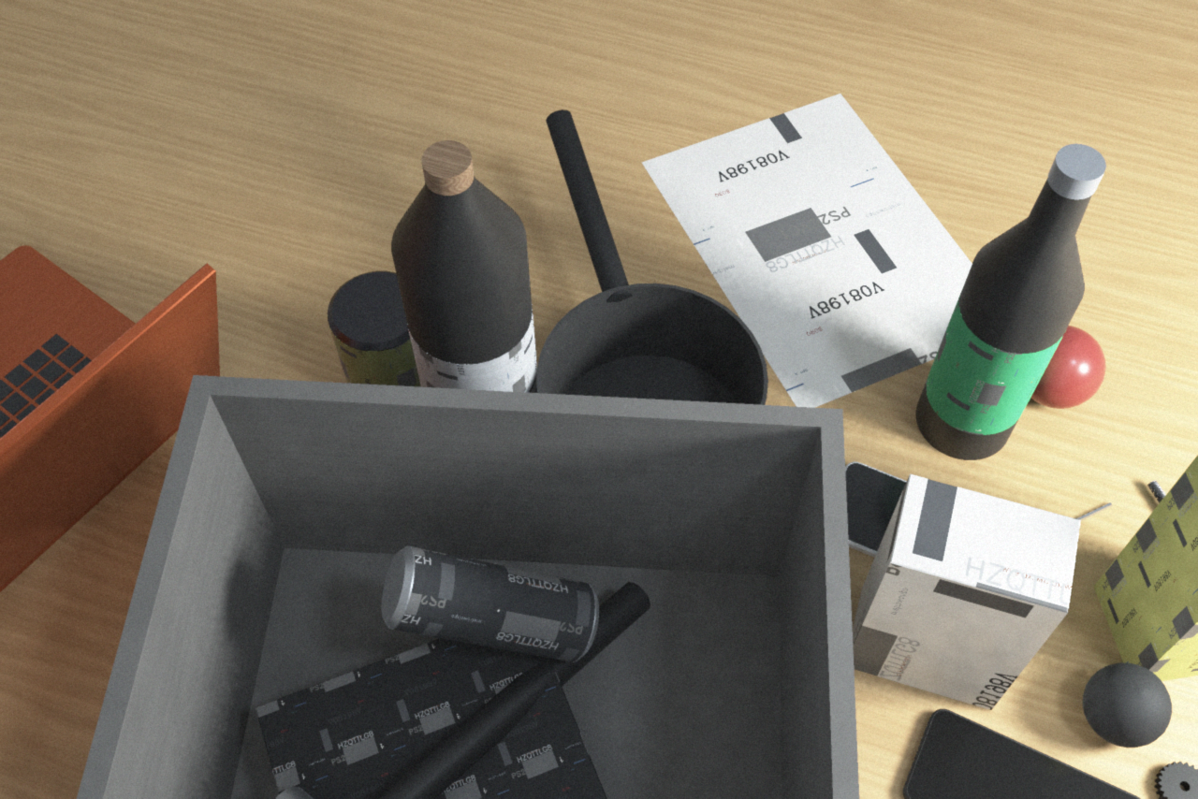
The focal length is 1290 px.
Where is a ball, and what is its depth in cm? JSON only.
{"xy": [1072, 371], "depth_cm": 98.9}
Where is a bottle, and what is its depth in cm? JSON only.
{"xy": [1010, 317], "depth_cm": 86.0}
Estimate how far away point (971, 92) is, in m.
1.229
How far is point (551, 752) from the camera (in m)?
0.835
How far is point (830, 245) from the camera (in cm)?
113.0
